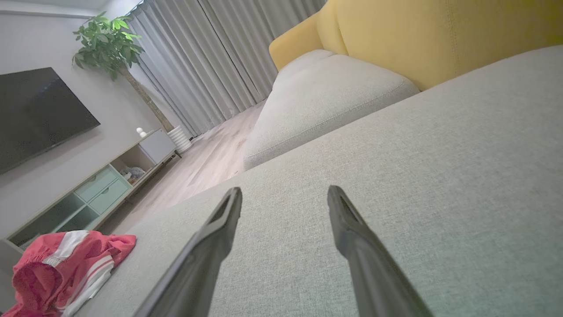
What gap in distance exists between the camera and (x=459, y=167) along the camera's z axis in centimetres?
20.5

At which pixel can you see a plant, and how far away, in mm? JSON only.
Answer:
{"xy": [107, 44], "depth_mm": 2597}

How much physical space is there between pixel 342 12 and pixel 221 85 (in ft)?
9.466

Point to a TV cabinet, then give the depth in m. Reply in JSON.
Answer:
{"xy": [92, 189], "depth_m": 1.897}

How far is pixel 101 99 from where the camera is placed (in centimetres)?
264.1

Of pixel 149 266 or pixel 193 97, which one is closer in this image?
pixel 149 266

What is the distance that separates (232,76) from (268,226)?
3.773 meters

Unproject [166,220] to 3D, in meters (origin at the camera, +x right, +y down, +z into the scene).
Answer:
(-0.256, 0.099, 0.478)

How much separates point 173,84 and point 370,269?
4334 millimetres

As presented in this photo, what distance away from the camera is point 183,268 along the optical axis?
0.214 feet

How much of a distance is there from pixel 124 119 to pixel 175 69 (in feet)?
4.134

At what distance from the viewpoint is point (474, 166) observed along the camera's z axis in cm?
19.9

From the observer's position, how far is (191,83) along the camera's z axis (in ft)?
11.901

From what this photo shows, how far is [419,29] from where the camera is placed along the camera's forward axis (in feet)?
1.697

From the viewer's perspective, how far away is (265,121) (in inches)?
33.41

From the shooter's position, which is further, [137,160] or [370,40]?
[137,160]

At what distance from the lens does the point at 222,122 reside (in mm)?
3921

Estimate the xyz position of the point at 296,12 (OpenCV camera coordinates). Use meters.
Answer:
(0.216, -2.362, 3.075)
